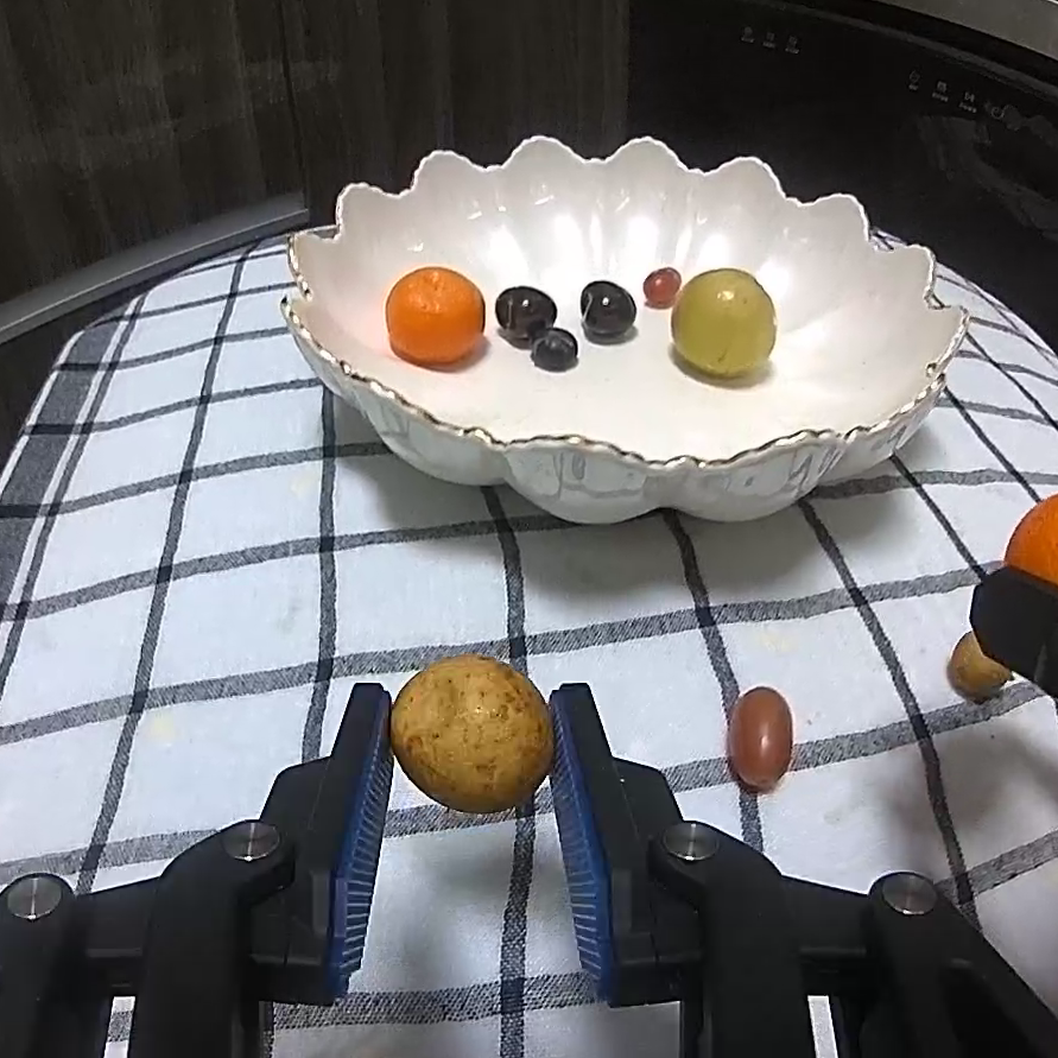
(1) Held up as a printed transparency and seen from its reverse side, which side of the small speckled tan fruit at [470, 748] would the yellow-green round fruit at [724, 323] be on, left or right? Return JSON.
Solution: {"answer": "left"}
(2) Is the checked cloth at [265, 568] neither left of the centre nor in the exact middle of the photo? Return JSON.
Solution: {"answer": "no"}
(3) Looking at this photo directly, which side of the picture is the yellow-green round fruit at [724, 323] on, left or right? Return JSON.
Solution: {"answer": "right"}
(4) Which side of the reddish oval fruit at [760, 739] is the inner side, facing the small speckled tan fruit at [470, 748], in the image, left or right? Return JSON.
Solution: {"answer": "left"}
(5) Which would more easily pass through a narrow gap, the small speckled tan fruit at [470, 748] or the yellow-green round fruit at [724, 323]? Return JSON.
Solution: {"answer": "the small speckled tan fruit"}
(6) For the reddish oval fruit at [760, 739] to be deleted by the crop, which half of the frame should be trimmed off, right or left? Return JSON.
Solution: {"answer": "right"}
